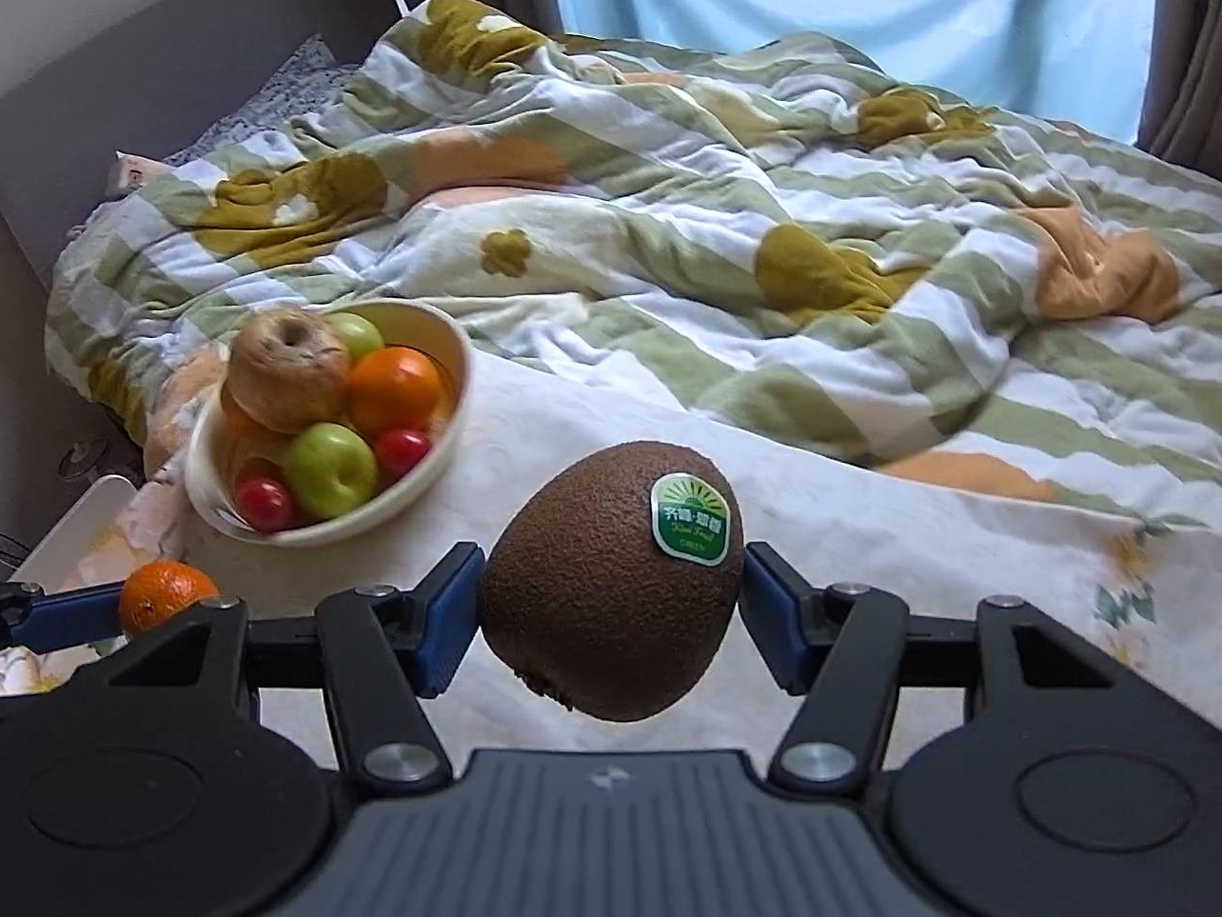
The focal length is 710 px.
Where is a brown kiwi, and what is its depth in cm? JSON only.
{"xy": [610, 626], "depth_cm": 11.1}
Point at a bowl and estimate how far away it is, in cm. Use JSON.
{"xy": [415, 325], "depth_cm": 44.7}
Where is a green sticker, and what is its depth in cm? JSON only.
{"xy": [690, 514], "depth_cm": 12.1}
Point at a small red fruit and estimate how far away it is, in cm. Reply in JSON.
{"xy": [262, 501], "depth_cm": 32.5}
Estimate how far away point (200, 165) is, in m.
0.981
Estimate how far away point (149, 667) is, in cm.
7.0
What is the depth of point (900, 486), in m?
0.350
